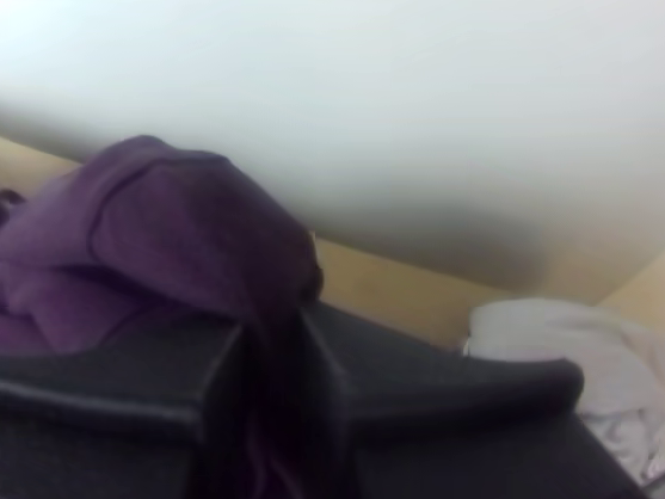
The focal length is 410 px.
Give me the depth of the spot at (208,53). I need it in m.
Roughly 0.356 meters.
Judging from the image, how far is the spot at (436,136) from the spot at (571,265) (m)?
Roughly 0.387 meters.
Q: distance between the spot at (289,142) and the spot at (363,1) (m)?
Roughly 0.180 meters.
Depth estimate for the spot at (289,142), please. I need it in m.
Roughly 0.442 meters.
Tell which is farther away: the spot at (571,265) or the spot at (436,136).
The spot at (571,265).
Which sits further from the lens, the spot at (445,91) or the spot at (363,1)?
The spot at (445,91).
